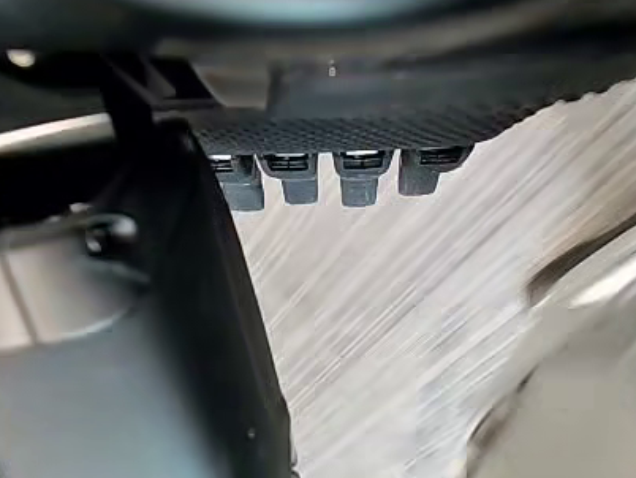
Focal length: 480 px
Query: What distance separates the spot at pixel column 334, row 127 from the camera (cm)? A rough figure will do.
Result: 9 cm
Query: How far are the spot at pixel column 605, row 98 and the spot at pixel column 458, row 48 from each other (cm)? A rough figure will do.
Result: 58 cm
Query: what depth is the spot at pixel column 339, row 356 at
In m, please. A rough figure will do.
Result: 0.76 m
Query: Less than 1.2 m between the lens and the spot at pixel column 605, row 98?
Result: yes
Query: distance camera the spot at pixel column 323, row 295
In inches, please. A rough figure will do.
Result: 29 in
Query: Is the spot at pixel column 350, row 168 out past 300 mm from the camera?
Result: no
